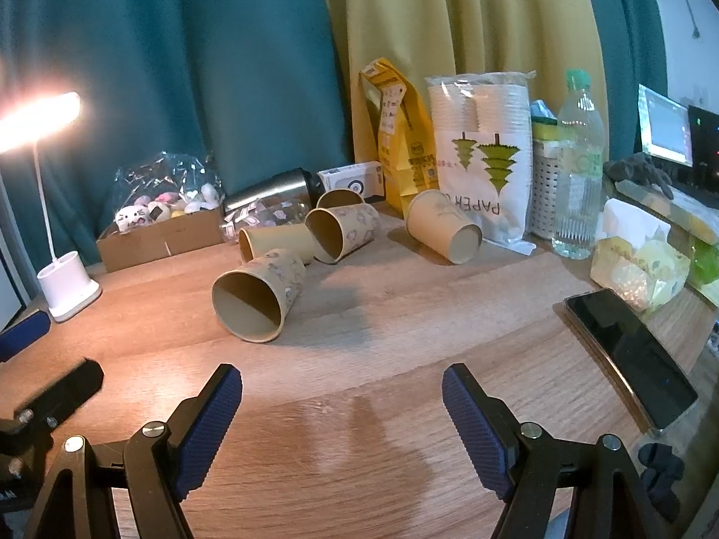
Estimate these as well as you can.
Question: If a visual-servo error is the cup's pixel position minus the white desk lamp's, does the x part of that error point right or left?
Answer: right

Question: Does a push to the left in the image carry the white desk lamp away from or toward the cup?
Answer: away from

